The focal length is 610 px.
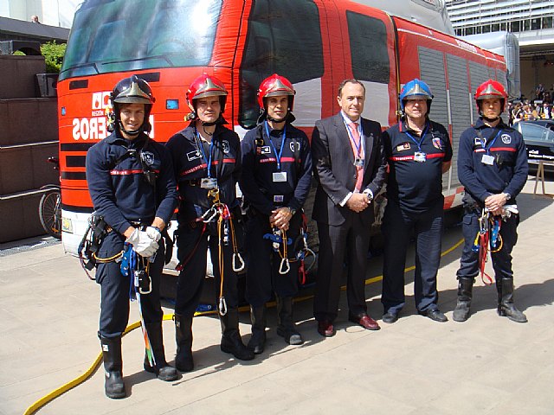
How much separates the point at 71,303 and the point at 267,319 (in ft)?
6.79

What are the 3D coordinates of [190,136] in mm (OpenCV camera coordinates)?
(-633, -520, 4422)

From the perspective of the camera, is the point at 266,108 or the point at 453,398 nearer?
the point at 453,398

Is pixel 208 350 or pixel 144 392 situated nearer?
pixel 144 392

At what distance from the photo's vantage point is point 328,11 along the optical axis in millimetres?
5992

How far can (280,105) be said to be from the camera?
470 centimetres

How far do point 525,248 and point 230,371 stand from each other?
5.41m

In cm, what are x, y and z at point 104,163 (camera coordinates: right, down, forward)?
(-113, -28, 396)

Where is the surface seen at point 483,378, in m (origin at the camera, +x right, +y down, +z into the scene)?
(1.44, 1.19, 4.23)

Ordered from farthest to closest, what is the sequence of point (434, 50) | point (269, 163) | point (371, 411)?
point (434, 50), point (269, 163), point (371, 411)

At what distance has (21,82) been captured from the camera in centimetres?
930

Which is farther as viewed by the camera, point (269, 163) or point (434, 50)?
point (434, 50)

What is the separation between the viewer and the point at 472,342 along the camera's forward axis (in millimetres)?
4895

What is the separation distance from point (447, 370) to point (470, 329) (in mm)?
938

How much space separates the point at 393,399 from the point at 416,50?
193 inches

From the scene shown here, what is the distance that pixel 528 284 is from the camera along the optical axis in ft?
21.2

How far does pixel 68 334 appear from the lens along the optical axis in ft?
17.4

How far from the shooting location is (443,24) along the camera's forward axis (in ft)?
32.7

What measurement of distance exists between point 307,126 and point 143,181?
2050 millimetres

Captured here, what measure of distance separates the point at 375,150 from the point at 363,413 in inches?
89.4

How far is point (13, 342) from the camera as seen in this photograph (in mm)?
5129

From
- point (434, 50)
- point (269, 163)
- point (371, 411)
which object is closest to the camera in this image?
point (371, 411)

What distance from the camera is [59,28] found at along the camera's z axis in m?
15.2
